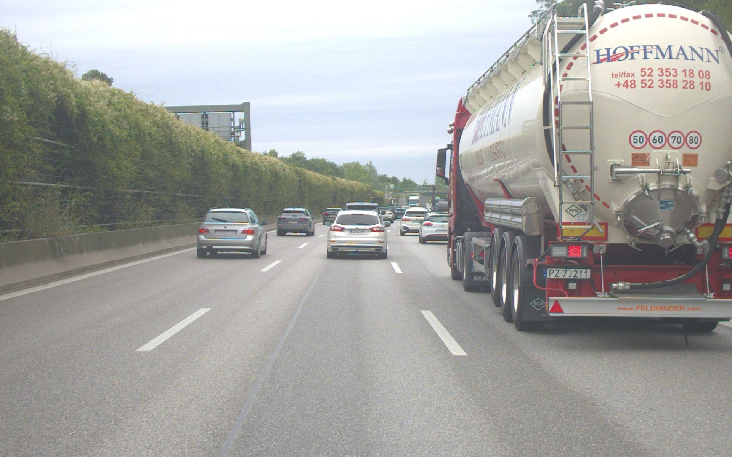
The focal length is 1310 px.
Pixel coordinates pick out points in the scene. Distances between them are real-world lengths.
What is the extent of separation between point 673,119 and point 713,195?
0.87m

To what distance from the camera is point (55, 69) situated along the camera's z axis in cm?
2960

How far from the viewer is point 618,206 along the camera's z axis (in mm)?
12743

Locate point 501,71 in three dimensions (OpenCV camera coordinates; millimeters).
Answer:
(2135, -2332, 20136)

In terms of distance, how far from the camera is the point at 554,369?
12326mm

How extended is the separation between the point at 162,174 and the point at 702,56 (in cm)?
3168

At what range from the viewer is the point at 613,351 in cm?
1379

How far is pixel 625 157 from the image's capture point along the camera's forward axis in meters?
12.9

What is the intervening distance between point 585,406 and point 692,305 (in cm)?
349

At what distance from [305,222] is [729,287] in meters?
52.5

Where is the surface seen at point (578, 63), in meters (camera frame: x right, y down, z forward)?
(2.15, -1.60, 13.10)

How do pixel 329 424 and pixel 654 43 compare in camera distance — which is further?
pixel 654 43

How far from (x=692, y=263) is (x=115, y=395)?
26.3ft

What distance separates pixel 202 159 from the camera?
52.0 m

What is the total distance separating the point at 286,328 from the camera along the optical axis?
16333 millimetres

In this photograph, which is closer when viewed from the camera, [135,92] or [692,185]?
[692,185]

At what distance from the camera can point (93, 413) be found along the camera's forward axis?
9.61 m

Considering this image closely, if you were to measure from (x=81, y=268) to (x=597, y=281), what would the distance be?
17.1 meters

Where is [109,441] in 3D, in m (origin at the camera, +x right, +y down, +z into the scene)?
(-1.63, 1.39, 8.39)

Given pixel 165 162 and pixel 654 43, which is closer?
pixel 654 43

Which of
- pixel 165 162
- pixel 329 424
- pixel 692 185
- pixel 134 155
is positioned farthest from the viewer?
pixel 165 162

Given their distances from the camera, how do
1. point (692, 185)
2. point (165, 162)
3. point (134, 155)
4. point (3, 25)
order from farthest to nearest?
point (165, 162) > point (134, 155) > point (3, 25) > point (692, 185)

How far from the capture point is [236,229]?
36.3 m
